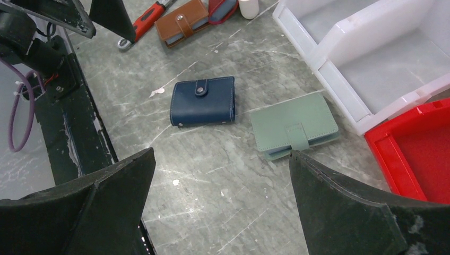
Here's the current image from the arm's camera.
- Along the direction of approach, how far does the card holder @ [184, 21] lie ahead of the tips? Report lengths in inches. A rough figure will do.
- 14in
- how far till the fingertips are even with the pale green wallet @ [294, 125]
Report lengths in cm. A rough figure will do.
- 12cm
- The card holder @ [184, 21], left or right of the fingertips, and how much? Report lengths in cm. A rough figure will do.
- Left 8cm
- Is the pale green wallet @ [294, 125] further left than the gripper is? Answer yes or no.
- No
